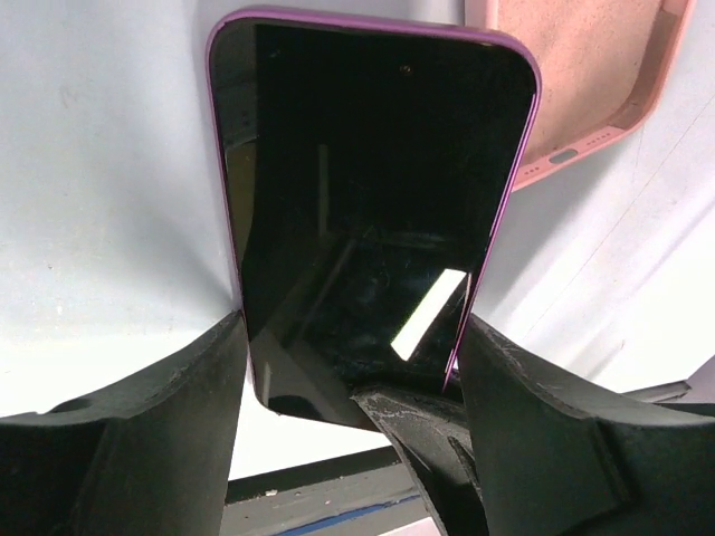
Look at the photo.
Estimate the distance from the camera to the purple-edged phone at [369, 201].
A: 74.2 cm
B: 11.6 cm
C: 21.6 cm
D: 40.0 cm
B
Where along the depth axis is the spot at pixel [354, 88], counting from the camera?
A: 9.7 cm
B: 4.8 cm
A
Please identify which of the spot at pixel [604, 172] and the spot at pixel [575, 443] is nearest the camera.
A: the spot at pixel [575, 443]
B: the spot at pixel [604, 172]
A
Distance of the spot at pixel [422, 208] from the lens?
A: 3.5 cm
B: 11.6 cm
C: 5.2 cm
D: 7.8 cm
B
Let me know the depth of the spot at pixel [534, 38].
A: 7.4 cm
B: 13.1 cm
B
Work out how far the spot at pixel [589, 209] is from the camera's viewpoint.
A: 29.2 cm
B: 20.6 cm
B
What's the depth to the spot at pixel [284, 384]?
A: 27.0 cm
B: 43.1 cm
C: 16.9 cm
C
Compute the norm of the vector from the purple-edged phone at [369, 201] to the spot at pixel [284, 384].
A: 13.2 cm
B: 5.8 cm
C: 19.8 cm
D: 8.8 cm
D
